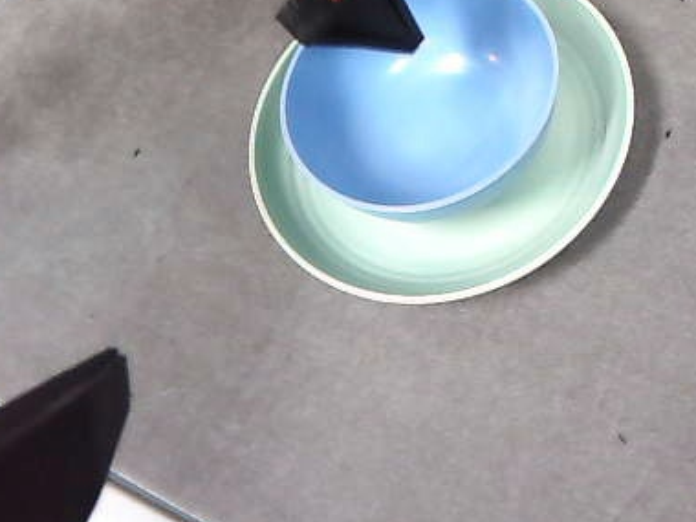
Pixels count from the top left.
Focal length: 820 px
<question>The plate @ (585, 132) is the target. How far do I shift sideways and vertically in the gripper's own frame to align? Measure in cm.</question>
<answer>Aligning the claw with the plate @ (585, 132) in the gripper's own frame takes 7.8 cm to the right and 5.9 cm down.</answer>
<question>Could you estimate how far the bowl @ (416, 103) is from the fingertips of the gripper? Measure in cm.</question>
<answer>33.4 cm in a straight line.</answer>
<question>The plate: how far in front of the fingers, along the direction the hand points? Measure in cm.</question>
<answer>29.3 cm along the approach axis.</answer>
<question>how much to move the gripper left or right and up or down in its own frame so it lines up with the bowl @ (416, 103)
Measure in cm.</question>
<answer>To line the gripper up with the bowl @ (416, 103) in its own frame, it should move 0.8 cm to the left and 5.4 cm down.</answer>
